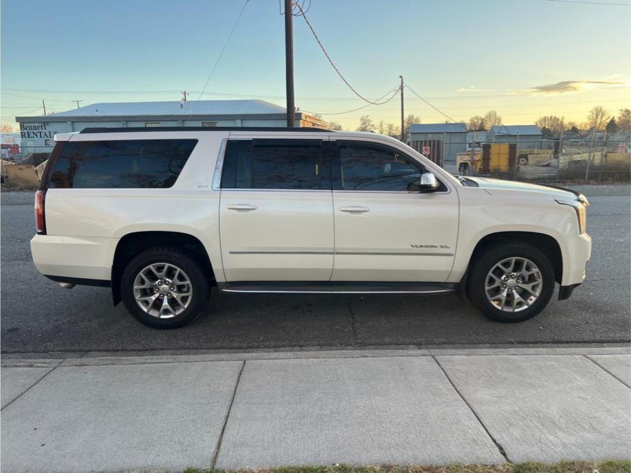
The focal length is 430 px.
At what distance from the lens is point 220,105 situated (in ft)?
115

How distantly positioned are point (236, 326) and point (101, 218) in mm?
1679

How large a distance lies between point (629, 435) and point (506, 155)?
20090 mm

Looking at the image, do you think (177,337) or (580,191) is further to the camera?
(580,191)

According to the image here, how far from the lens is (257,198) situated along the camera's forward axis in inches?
163

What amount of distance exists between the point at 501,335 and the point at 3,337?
488cm

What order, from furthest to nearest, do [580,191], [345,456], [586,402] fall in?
1. [580,191]
2. [586,402]
3. [345,456]

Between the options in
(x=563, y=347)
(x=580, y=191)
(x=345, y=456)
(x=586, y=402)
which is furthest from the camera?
(x=580, y=191)

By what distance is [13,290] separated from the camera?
5610 millimetres

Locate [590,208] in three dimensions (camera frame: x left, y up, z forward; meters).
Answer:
(-7.89, 0.80, 12.38)

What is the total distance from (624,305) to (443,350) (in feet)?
8.35

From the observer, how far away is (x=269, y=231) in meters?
4.14

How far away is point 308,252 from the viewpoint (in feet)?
13.7

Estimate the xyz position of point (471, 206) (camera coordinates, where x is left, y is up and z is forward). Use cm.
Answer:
(-150, 28, 414)

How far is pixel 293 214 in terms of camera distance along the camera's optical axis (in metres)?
4.11

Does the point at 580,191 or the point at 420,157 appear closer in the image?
the point at 420,157

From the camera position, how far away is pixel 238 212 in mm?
4106

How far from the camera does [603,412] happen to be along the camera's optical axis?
2875mm

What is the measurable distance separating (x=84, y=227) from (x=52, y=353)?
119 cm

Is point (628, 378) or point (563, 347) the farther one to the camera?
point (563, 347)

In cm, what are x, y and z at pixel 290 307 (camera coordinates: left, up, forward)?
(29, -81, 497)

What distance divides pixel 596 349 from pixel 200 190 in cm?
387

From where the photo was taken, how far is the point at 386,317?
462 cm
